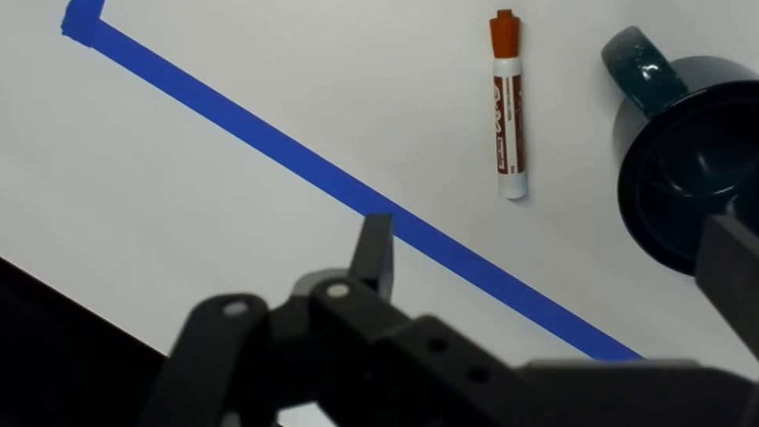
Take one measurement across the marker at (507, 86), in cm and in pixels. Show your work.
Actual size ≈ 12.3 cm
Edges: (504, 9), (512, 198)
Apparent size = √((512 - 504)² + (198 - 9)²) = 189 px
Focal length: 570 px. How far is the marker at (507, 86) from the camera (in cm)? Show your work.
Depth = focal length × actual size / apparent size = 570 × 12.3 / 189 = 37.1 cm
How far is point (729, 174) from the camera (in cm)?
32.7
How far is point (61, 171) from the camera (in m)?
0.465
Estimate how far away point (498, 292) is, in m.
0.423
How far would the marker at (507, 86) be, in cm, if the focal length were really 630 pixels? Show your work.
Depth = focal length × actual size / apparent size = 630 × 12.3 / 189 = 41.0 cm
